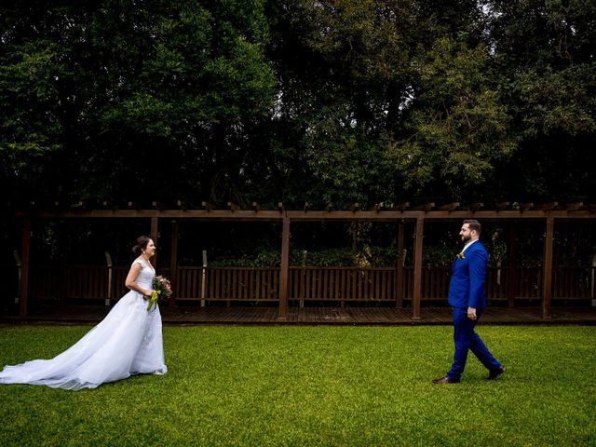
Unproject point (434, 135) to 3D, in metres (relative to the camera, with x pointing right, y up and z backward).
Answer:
(3.74, 2.41, -13.97)

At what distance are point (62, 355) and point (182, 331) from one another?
422 centimetres

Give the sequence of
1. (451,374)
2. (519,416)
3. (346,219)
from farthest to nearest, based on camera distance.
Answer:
(346,219) > (451,374) > (519,416)

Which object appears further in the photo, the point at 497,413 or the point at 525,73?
the point at 525,73

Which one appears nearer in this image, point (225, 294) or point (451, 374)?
point (451, 374)

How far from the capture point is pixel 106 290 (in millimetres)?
13680

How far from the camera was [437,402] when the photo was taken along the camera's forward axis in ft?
18.9

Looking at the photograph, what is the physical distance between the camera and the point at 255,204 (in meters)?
11.6

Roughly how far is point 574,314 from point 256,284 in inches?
321

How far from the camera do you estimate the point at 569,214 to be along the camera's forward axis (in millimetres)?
12109

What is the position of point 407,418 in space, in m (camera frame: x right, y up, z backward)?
(1.13, -2.02, -5.27)

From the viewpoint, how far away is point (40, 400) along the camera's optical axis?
570cm

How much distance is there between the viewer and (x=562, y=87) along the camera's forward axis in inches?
522

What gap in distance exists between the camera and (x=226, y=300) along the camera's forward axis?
46.1 ft

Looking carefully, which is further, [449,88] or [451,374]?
[449,88]

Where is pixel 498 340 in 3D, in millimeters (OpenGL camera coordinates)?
(3842, -2237, -9766)

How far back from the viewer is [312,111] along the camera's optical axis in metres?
15.8

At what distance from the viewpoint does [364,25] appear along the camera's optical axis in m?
13.9

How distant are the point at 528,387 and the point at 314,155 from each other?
9735 millimetres

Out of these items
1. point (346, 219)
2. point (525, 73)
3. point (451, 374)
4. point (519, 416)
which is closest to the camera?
point (519, 416)

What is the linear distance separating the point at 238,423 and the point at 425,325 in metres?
7.39

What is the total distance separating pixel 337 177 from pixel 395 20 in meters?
5.05

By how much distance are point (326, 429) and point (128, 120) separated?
9.23 metres
